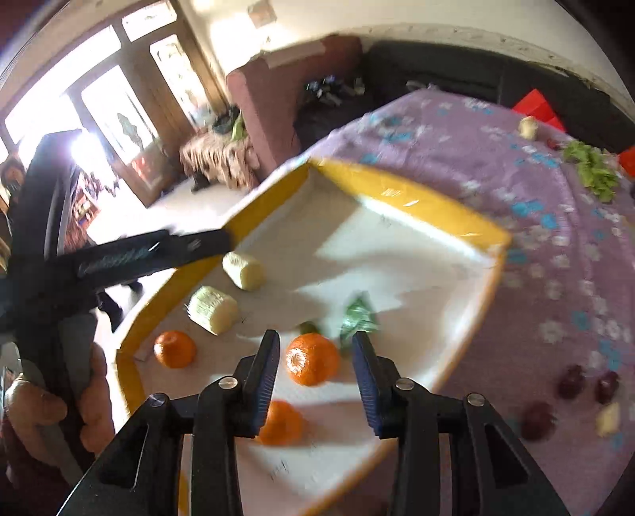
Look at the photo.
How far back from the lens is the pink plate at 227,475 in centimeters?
This photo doesn't show any pink plate.
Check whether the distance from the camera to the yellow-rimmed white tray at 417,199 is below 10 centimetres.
no
